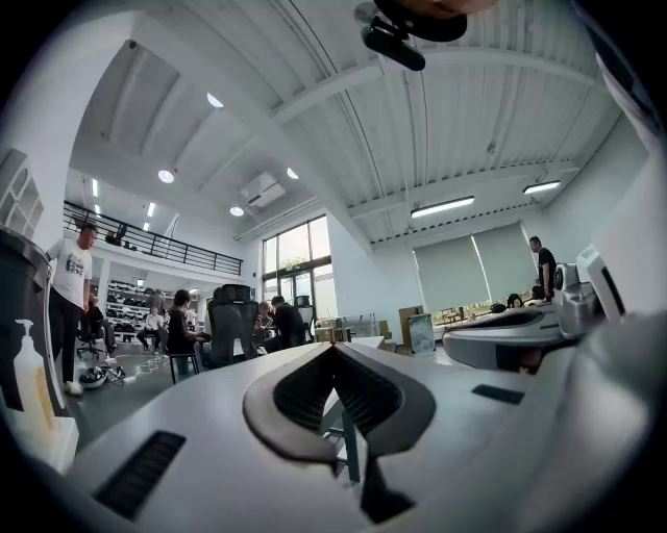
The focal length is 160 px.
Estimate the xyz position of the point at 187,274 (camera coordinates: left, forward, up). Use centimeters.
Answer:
(558.0, 476.0, -30.0)

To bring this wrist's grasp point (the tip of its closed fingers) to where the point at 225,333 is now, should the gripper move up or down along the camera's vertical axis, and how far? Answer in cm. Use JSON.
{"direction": "down", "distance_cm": 56.9}

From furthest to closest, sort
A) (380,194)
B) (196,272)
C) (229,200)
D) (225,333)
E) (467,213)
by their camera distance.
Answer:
(229,200), (196,272), (467,213), (380,194), (225,333)

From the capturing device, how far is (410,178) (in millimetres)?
2189

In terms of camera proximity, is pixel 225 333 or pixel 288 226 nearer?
pixel 225 333

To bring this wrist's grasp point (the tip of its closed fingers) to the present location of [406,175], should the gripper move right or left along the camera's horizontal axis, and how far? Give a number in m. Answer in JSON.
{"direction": "right", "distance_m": 1.141}

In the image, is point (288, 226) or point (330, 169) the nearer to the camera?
point (330, 169)

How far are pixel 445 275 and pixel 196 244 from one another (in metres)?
8.95

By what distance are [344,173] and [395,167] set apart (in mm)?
753

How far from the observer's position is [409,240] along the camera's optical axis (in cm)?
423.8

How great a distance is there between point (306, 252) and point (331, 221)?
1557mm

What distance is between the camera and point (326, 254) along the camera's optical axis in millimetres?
5643

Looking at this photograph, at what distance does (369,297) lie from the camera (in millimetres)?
4396

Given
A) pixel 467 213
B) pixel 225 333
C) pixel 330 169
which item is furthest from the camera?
pixel 467 213

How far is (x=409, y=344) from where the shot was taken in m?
3.56

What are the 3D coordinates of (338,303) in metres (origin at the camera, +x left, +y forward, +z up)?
(-0.158, 4.754, -1.138)

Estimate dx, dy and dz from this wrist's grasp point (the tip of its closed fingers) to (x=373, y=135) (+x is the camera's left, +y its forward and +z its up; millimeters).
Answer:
(-467, 1392, 1586)

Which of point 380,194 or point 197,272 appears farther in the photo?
point 197,272

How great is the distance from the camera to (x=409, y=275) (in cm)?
406.5

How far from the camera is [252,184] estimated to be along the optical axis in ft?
16.19

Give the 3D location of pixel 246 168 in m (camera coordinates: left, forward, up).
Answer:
(3.154, 4.783, 3.602)

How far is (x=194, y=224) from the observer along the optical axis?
5.26 metres

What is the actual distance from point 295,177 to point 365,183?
3.86 m

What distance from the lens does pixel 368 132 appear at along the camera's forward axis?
4.799ft

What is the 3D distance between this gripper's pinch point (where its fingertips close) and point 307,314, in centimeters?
242.1

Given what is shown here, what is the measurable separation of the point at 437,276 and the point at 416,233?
1334 millimetres

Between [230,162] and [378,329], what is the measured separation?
7.13m
